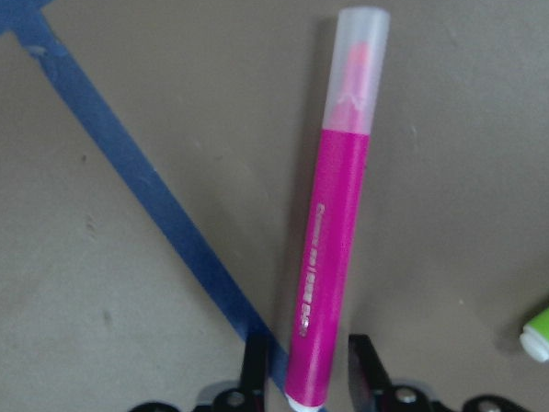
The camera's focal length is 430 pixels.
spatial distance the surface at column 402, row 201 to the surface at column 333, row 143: 1.4 in.
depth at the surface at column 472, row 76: 5.5 in.
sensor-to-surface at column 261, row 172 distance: 5.5 in.
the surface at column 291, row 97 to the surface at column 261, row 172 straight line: 1.0 in.
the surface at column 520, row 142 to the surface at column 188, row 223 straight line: 4.7 in.
